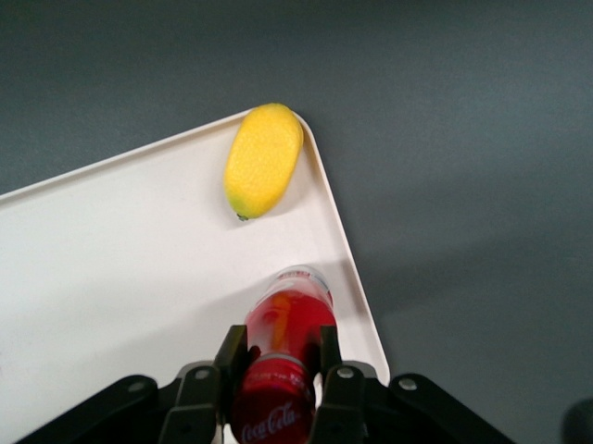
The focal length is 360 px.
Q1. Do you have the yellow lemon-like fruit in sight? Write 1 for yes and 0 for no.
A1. 1

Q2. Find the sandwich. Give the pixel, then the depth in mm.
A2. Not found

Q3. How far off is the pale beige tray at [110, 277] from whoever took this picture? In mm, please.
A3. ~289 mm

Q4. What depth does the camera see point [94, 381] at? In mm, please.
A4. ~297 mm

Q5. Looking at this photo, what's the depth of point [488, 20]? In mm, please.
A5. ~281 mm

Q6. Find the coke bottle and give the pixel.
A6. [286, 323]

